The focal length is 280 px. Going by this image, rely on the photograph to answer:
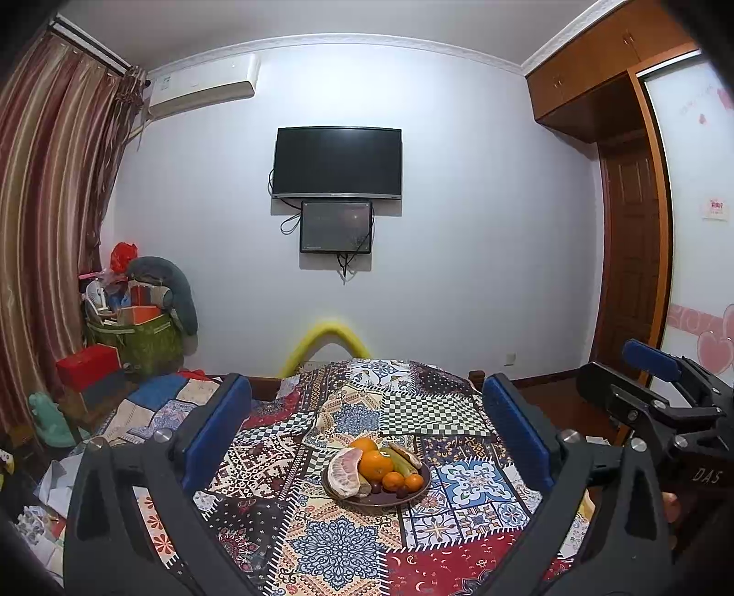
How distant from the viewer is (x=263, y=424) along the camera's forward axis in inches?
25.84

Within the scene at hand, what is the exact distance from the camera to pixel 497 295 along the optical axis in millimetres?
1737

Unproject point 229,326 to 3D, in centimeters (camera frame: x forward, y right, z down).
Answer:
(161.1, -86.6, 19.2)

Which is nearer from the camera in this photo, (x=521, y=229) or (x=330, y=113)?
(x=330, y=113)

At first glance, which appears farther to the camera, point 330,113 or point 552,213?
point 552,213

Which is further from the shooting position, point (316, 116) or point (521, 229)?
point (521, 229)

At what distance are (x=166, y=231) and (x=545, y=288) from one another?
8.718 ft

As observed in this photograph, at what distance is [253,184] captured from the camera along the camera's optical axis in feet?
4.903

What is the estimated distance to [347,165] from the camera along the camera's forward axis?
1462 mm

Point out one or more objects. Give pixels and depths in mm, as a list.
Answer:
- green bag (138,344): 1127 mm
- dark television (337,163): 1454 mm
- large orange (375,464): 423 mm
- peeled pomelo segment (344,470): 399 mm
- dark brown round plate (367,500): 370 mm

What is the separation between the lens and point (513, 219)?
1.659 meters

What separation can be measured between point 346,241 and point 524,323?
4.468 ft

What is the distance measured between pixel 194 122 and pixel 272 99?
1.899 feet

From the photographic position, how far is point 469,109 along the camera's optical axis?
1.513m

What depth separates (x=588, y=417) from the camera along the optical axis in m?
1.353

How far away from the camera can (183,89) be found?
3.930 ft

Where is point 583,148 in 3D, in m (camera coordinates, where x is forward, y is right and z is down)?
(1.610, 1.826, -1.246)

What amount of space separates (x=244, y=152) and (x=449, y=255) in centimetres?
142.2
